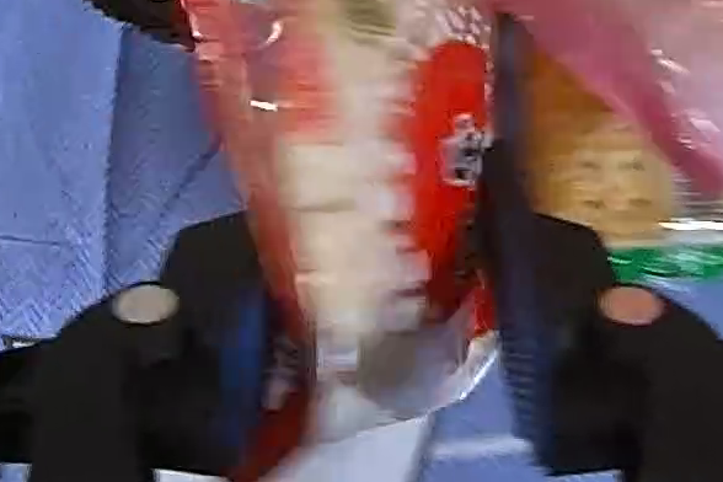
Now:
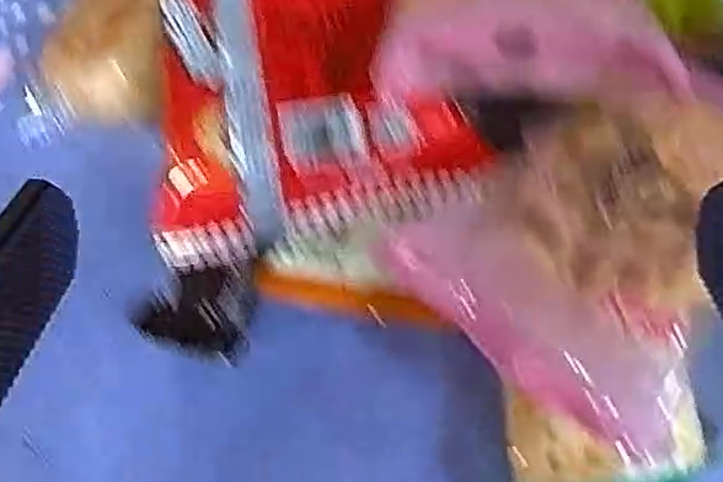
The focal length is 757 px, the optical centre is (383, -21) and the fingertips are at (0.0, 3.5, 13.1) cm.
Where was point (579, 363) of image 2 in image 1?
[661, 53]
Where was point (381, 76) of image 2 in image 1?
out of view
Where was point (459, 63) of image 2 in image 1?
out of view
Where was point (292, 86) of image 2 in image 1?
out of view
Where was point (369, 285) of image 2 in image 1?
out of view
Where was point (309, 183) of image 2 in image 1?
out of view
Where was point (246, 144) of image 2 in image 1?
out of view
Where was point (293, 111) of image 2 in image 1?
out of view
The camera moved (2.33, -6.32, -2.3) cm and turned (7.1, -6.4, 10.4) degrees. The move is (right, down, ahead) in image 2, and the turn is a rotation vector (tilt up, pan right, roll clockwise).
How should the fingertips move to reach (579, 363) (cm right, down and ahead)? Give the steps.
Same point in image 1: (661, 53)
Lens distortion: too large to triangulate
Estimated depth ≈ 14.4 cm
Right of the camera ≈ 4.2 cm
Down from the camera ≈ 8.3 cm
From the fingertips = (right, down, depth) − fingertips = (4.2, 8.3, 14.4) − (0.0, 3.5, 13.1) = (4.2, 4.8, 1.3) cm
Is that point where the fingertips would close? no
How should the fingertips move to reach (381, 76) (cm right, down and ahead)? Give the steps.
Same point in image 1: out of view, so can't triangulate
Estimated depth ≈ 18.2 cm
Right of the camera = (x − centre x) × depth / focal length = (381 − 383) × 18.2 / 757 = 0.0 cm
Down from the camera = (y − centre y) × depth / focal length = (76 − (-21)) × 18.2 / 757 = 2.3 cm
From the fingertips = (right, down, depth) − fingertips = (0.0, 2.3, 18.2) − (0.0, 3.5, 13.1) = (0.0, -1.2, 5.1) cm
Is that point where the fingertips would close? no
